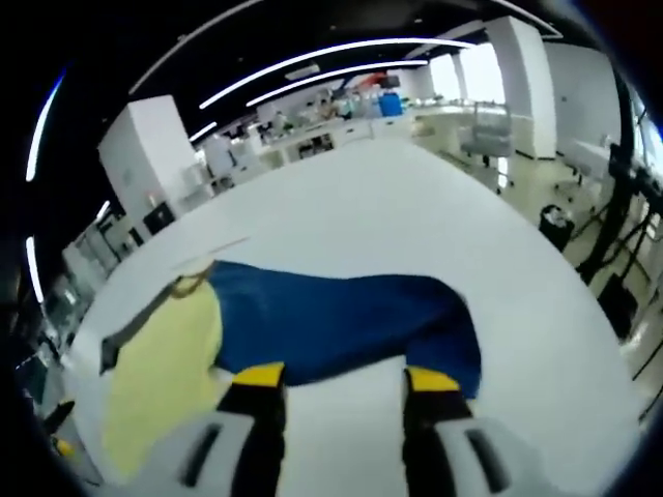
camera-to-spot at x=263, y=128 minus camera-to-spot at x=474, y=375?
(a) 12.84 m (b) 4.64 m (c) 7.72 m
(b)
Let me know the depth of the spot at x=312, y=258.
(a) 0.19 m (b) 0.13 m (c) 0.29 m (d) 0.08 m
(c)
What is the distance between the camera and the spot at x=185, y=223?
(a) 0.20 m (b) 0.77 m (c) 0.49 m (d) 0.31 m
(b)
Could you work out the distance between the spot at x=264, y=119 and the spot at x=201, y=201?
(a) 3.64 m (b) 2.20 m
(a)
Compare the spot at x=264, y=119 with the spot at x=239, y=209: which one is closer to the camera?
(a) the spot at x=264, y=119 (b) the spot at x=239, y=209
(b)
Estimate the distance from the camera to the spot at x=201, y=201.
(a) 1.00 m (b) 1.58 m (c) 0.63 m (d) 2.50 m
(d)
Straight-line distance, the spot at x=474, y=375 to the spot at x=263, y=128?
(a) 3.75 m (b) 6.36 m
(b)
